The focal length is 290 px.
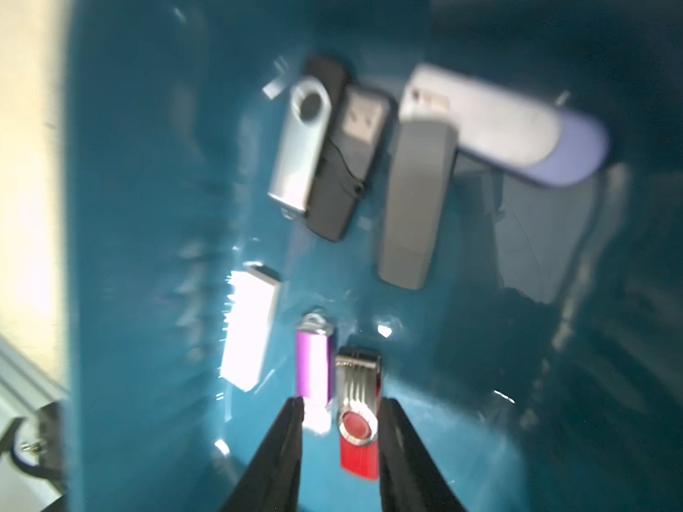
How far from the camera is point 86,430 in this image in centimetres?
10.7

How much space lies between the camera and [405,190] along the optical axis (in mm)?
100

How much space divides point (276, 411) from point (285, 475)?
0.287 feet

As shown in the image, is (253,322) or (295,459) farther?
(253,322)

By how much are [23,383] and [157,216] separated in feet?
0.966

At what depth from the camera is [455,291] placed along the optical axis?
0.356ft

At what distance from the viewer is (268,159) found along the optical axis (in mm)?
129

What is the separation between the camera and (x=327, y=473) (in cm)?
14.4

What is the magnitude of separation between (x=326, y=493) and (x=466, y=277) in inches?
4.90

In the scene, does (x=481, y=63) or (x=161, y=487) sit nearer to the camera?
(x=481, y=63)

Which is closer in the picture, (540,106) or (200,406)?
(540,106)

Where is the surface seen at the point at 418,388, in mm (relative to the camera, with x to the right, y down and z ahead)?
(32, 51, 120)

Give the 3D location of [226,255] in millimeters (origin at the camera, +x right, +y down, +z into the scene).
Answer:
(-58, 0, 144)

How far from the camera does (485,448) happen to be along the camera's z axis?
0.112 m

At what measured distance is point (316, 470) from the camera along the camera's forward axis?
0.147 meters

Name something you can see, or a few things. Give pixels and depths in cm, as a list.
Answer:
- red usb flash drive (359, 425): 12.1 cm

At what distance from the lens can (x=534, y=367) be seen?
10.1 centimetres

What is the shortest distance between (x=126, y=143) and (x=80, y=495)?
0.411 feet
